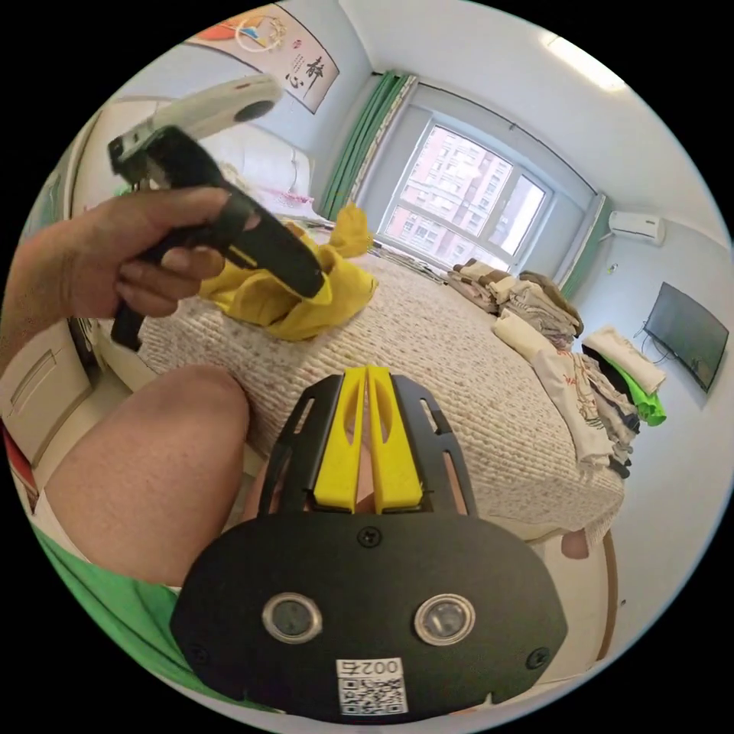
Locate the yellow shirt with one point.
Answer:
(336, 294)

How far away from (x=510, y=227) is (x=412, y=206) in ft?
4.783

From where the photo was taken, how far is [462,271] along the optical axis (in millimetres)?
1114

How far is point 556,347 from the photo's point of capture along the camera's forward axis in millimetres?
828

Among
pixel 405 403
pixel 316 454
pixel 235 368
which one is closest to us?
pixel 316 454

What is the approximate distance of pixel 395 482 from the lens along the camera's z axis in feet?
0.208

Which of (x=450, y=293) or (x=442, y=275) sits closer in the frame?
(x=450, y=293)

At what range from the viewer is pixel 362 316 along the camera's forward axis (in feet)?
1.187

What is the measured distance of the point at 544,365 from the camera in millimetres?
508

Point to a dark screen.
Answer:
(683, 332)

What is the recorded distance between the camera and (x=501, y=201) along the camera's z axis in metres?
2.086

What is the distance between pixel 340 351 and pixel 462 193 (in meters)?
3.341

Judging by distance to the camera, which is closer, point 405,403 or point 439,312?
point 405,403

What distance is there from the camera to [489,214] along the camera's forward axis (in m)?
2.250

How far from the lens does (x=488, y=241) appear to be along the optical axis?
2480mm

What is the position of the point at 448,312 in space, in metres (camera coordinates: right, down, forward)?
(0.254, -0.196, 0.649)

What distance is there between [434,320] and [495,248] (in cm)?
310.6

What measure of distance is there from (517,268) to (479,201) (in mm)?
1108

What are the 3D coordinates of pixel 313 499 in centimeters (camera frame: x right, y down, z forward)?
(-1.8, 4.0, 6.0)
